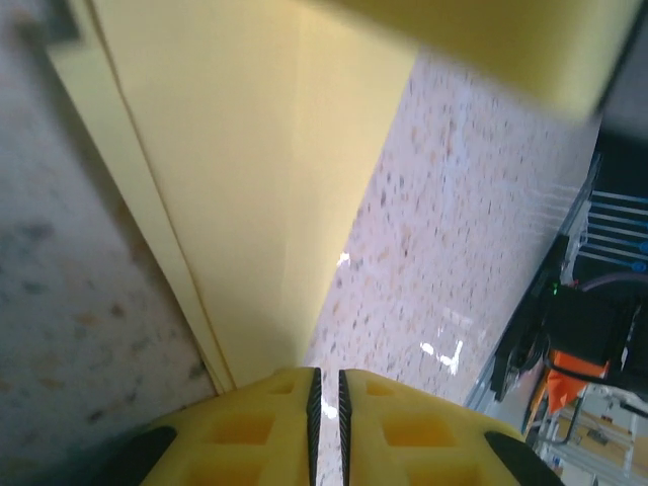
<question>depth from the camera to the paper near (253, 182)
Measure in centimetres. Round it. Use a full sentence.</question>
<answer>The paper near (253, 182) sits 7 centimetres from the camera.</answer>
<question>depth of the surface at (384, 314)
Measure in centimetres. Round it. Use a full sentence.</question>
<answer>The surface at (384, 314) sits 13 centimetres from the camera.</answer>
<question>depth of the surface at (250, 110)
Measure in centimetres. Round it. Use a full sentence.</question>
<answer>The surface at (250, 110) sits 6 centimetres from the camera.</answer>
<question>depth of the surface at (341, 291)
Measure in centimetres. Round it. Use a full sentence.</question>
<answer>The surface at (341, 291) sits 10 centimetres from the camera.</answer>
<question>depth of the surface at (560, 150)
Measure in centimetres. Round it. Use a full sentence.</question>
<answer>The surface at (560, 150) sits 30 centimetres from the camera.</answer>
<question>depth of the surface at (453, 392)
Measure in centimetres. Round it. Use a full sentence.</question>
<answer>The surface at (453, 392) sits 23 centimetres from the camera.</answer>
